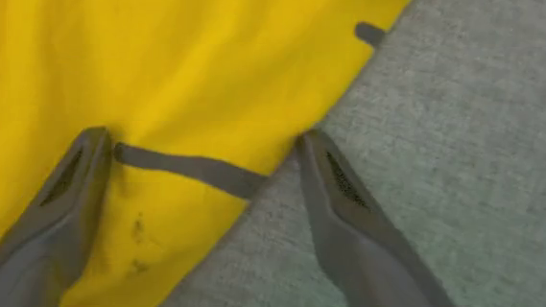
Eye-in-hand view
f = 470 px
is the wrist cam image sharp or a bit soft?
It's a bit soft and blurry overall.
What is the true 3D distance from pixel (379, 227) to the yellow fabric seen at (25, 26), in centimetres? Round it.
approx 8 cm
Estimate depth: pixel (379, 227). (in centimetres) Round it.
Maybe 8 cm.
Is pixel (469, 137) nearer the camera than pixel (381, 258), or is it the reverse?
Pixel (381, 258), by the look of it.
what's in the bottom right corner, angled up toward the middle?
a grey gripper finger
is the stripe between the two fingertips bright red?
no, it's dark grey
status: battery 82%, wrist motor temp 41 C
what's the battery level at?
82%
